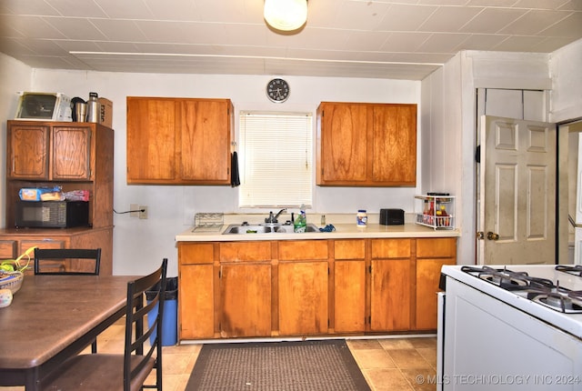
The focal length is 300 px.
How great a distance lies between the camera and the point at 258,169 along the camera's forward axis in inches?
133

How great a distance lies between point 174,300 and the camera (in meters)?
2.63

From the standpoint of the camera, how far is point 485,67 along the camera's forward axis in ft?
9.11

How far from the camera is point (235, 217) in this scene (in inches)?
129

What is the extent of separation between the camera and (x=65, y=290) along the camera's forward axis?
1571 millimetres

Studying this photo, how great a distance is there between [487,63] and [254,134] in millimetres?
2363

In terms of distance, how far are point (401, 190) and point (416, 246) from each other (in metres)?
0.88

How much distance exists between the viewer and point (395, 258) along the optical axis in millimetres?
2744

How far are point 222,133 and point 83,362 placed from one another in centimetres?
207

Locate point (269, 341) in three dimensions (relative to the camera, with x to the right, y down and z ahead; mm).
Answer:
(-189, 1292, 2668)

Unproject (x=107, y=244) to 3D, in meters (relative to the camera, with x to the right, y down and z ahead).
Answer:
(-1.89, 0.50, 3.10)

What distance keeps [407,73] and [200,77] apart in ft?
7.39

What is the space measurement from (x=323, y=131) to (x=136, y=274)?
2.52 metres

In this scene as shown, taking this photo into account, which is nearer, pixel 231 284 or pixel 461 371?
pixel 461 371

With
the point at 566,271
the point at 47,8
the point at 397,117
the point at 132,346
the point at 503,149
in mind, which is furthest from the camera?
the point at 397,117

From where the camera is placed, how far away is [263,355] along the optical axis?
246 centimetres

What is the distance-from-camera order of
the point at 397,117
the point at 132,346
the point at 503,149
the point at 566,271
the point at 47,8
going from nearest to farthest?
the point at 132,346
the point at 566,271
the point at 47,8
the point at 503,149
the point at 397,117

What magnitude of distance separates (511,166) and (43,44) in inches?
166

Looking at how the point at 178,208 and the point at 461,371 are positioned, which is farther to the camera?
the point at 178,208

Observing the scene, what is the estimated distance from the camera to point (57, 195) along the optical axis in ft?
9.27

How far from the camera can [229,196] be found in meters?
3.31

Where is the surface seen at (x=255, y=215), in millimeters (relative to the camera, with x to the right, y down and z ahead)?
(-394, 224, 3307)

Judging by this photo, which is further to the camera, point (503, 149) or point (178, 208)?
point (178, 208)
